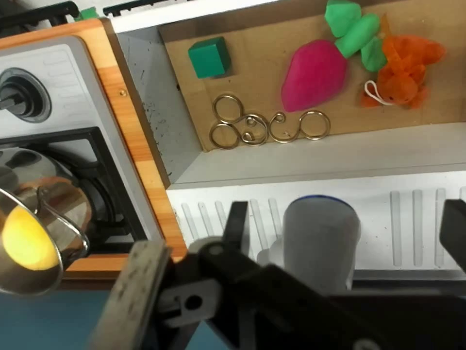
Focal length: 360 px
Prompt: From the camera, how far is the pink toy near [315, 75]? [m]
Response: 0.336 meters

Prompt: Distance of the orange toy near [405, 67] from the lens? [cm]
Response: 32.0 centimeters

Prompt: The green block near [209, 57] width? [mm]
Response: 40 millimeters

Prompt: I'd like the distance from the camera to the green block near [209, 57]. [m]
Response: 0.358 meters

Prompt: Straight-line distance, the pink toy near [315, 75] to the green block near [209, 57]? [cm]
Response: 10.9 centimeters

